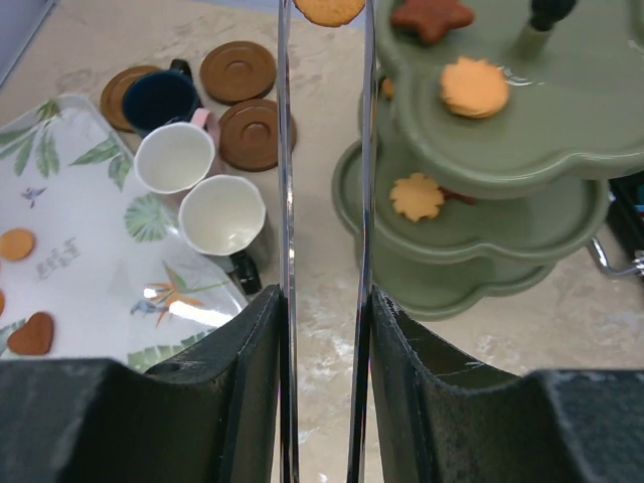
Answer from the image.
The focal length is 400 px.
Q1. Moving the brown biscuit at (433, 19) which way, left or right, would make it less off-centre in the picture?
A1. left

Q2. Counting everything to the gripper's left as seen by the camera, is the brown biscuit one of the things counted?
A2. no

